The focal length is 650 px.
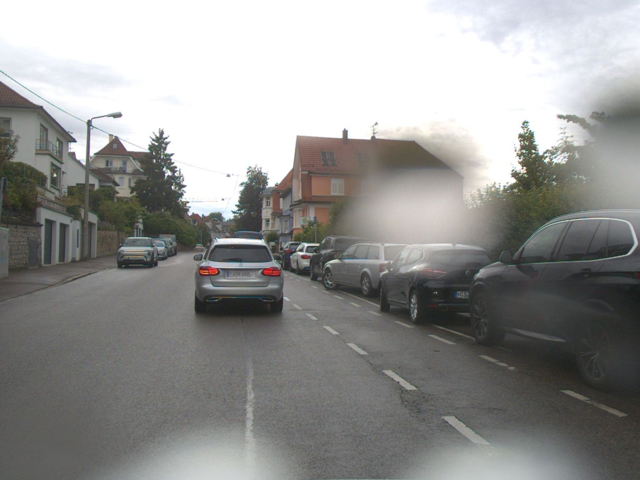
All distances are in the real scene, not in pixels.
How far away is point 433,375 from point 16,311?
33.1 ft

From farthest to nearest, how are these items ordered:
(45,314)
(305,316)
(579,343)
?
(45,314), (305,316), (579,343)

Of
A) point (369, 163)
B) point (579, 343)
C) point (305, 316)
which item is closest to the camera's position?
point (579, 343)

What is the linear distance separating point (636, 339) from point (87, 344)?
6869 mm

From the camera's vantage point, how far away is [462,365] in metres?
7.38

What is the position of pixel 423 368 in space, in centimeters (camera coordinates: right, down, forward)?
(115, 136, 726)

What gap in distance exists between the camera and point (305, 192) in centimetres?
7018

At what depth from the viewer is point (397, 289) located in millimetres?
13746

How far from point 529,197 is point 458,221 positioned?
5201 mm

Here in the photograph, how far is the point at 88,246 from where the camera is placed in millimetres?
39921

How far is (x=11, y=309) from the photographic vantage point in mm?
14153

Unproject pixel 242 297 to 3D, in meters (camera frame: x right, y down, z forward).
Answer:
(-1.45, 1.03, 12.33)

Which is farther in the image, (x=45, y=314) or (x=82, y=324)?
(x=45, y=314)

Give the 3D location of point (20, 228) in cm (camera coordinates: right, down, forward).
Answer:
(-1195, -44, 2655)

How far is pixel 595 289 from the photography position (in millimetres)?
6650

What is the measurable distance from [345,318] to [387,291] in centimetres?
274

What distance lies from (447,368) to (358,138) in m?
69.9

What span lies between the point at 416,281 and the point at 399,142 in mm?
65392

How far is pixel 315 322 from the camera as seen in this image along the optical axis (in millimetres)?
11147

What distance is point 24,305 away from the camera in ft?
47.6

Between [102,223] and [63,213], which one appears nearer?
[63,213]

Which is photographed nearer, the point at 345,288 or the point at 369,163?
the point at 345,288

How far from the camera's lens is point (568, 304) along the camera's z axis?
718 centimetres
